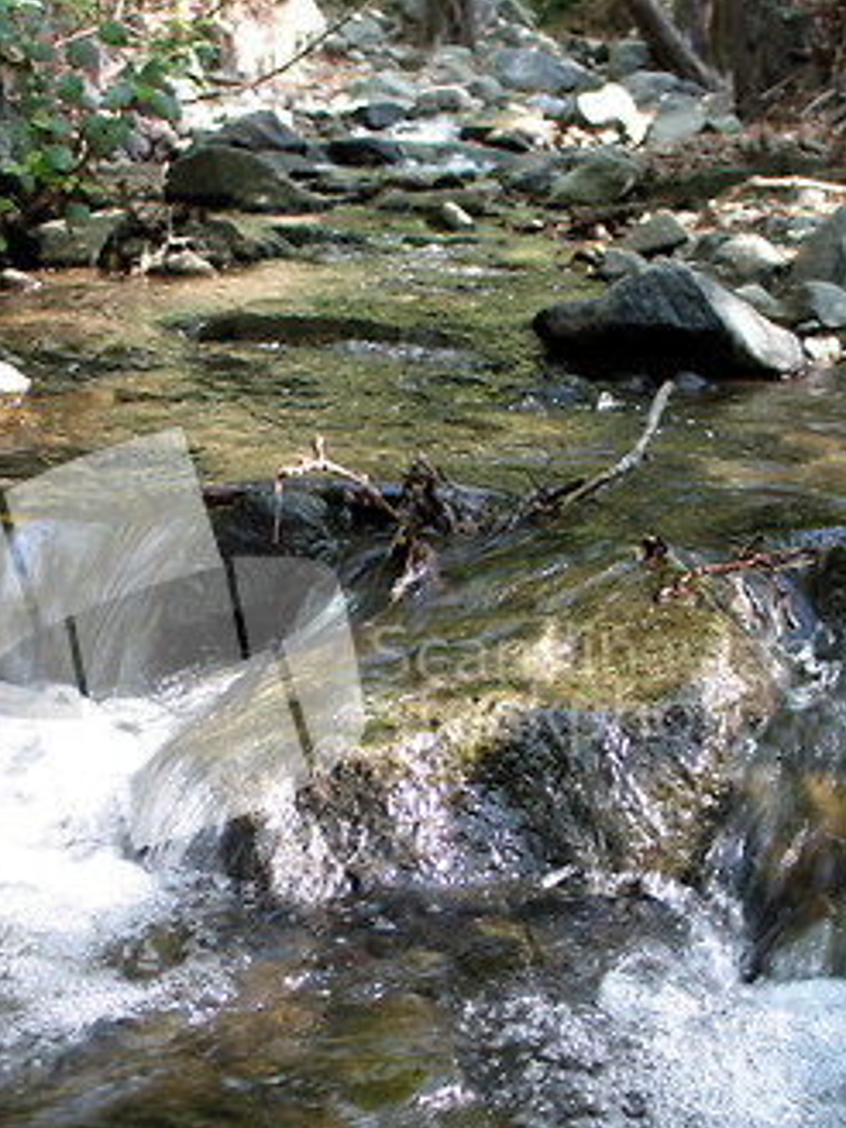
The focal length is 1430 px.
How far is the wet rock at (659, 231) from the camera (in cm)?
788.7
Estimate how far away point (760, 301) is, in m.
6.773
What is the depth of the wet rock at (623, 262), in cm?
750.4
